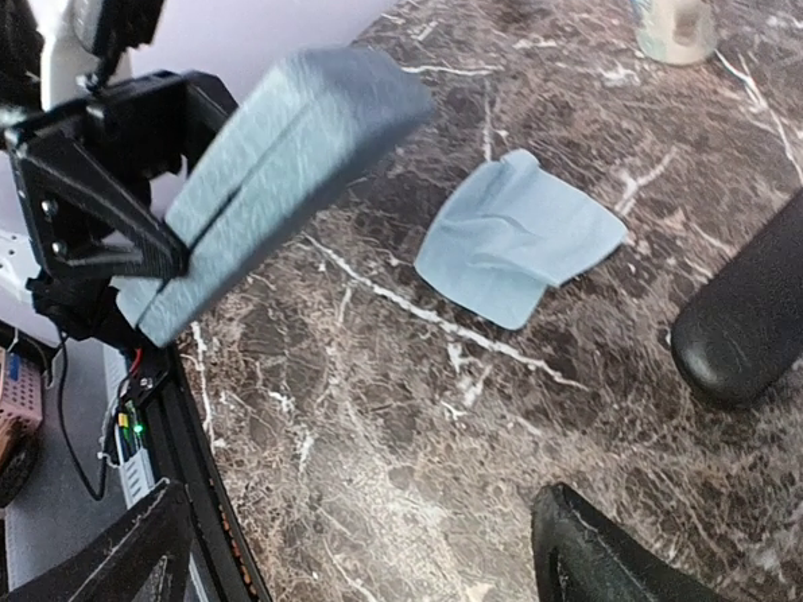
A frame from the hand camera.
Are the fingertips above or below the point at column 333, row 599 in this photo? Above
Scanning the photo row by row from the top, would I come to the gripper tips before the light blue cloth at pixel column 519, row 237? No
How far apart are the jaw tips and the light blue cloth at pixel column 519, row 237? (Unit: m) 0.229m
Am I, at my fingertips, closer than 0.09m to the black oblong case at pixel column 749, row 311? No
